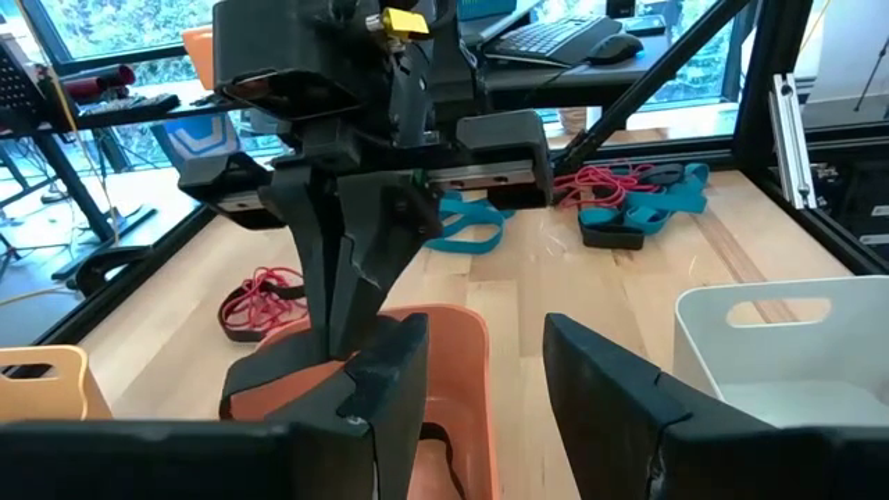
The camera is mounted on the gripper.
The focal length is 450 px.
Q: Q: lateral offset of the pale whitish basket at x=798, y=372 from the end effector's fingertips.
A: right by 21.5 cm
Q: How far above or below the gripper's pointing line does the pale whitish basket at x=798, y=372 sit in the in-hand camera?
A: down by 11.5 cm
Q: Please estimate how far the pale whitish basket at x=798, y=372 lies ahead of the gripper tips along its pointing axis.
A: approximately 14.8 cm
